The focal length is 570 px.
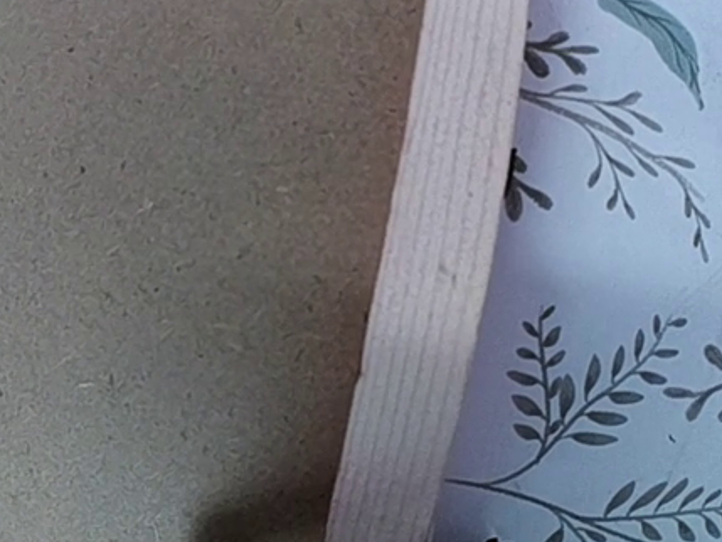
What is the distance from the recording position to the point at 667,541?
9.0cm

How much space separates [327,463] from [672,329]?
0.217 feet

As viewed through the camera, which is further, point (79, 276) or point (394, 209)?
point (79, 276)

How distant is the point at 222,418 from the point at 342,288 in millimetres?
33

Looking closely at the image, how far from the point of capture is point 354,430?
0.275 feet

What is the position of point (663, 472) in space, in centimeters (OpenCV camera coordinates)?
(5.6, 3.6, 9.1)

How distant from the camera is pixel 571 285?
0.10 metres

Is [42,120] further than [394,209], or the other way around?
[42,120]

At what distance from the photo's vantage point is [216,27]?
4.14 inches

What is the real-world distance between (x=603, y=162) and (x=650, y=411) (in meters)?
0.04

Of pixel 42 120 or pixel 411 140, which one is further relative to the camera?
pixel 42 120

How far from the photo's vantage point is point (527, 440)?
96 mm

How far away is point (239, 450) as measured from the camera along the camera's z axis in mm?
100

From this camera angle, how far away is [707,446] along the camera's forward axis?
8.9 cm

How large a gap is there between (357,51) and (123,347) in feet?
0.24

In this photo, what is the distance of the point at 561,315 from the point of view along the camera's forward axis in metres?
0.10

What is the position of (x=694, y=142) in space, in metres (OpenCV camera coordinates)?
(0.061, -0.024, 0.092)

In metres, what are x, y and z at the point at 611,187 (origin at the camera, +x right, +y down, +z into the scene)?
(0.044, -0.015, 0.094)

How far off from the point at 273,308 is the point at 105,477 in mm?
51

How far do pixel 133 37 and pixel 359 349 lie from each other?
7.8 centimetres

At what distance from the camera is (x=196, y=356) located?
10.2 centimetres
